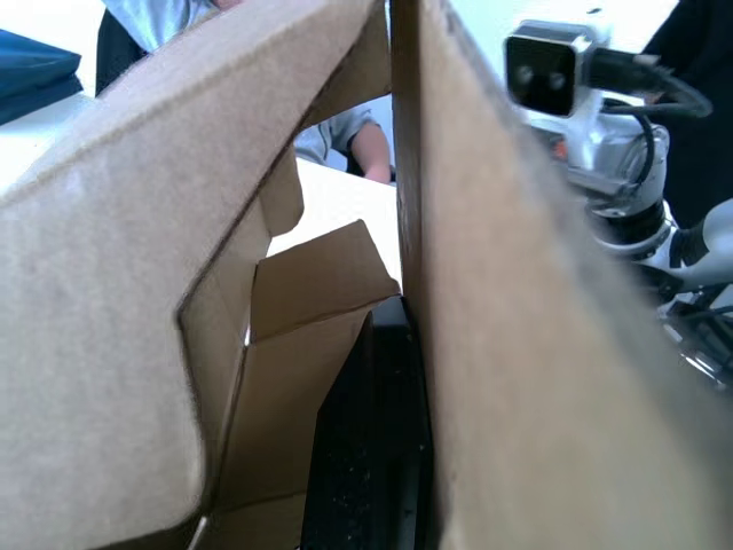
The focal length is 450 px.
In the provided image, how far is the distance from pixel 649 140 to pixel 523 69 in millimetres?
122

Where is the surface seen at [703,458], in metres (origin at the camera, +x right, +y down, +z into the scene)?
(0.024, 0.013, 0.032)

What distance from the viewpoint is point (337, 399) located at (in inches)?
2.64

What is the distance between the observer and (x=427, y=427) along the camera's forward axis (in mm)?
60

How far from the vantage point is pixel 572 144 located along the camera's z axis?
0.779 feet

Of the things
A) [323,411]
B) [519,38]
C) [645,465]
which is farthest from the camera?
[519,38]

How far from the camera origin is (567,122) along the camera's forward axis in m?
0.212

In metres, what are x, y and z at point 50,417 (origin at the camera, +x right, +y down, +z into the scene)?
(-0.037, 0.017, 0.052)

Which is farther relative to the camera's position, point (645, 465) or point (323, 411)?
point (323, 411)

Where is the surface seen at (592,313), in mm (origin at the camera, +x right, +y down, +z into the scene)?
(18, 3, 36)

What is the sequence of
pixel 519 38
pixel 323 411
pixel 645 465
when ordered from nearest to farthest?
pixel 645 465 < pixel 323 411 < pixel 519 38

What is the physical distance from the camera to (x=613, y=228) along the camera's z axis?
0.327m

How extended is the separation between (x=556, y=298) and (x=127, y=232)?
4.3 cm

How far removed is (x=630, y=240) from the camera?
332mm

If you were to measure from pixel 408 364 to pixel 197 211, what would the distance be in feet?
0.124

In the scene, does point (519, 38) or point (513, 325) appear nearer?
point (513, 325)

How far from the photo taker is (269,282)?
0.126 m

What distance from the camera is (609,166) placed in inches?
10.97

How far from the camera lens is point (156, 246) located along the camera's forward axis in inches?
1.89

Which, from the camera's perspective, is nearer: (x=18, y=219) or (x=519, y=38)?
(x=18, y=219)

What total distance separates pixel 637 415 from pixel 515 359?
11 millimetres
